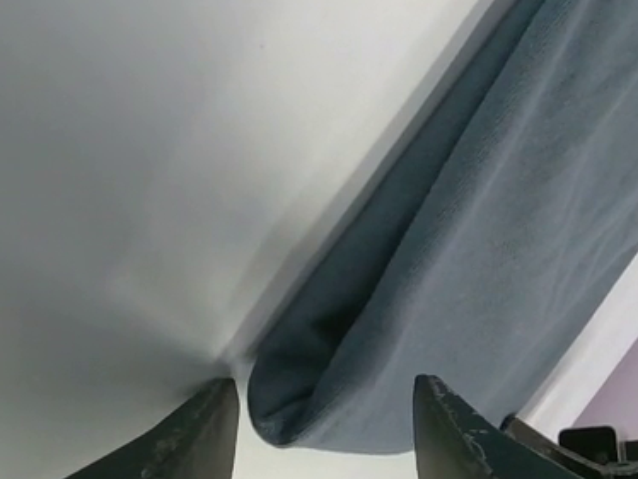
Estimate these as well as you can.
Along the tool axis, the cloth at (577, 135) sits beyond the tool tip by 59 millimeters.
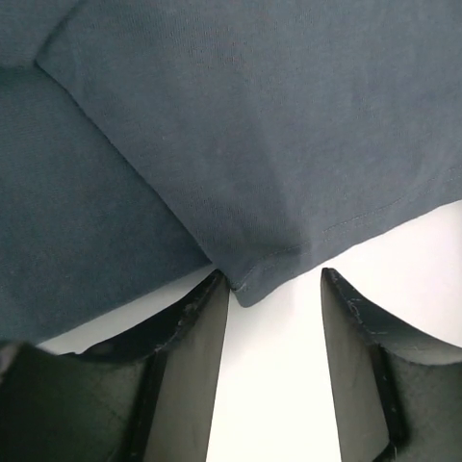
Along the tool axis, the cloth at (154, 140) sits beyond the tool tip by 16 millimeters.
